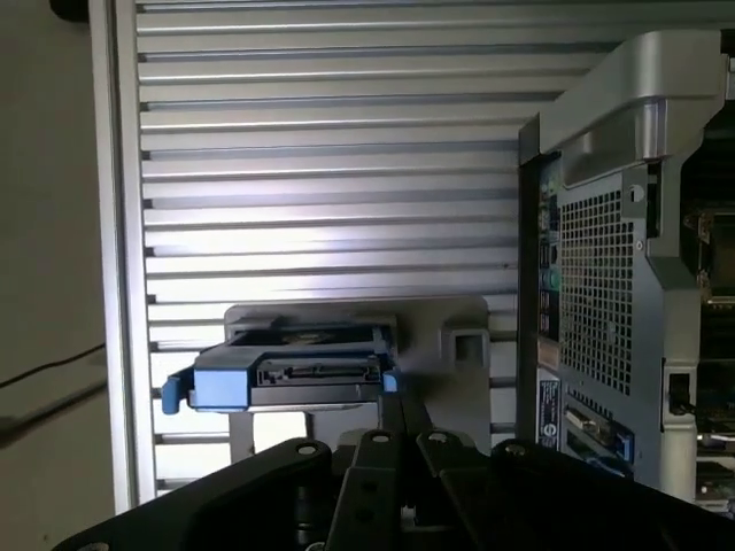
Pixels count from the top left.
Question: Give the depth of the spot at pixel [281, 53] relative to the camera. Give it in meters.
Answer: 0.37 m.

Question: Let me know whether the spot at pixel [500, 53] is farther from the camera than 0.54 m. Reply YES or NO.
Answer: NO.

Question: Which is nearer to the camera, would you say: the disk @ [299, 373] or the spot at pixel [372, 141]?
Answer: The disk @ [299, 373] is nearer.

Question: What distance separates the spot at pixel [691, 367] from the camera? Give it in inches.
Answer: It's about 8 in away.

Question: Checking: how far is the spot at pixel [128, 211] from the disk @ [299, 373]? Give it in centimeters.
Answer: Just about 24 cm.

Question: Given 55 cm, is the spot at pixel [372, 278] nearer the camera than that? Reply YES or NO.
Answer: YES.

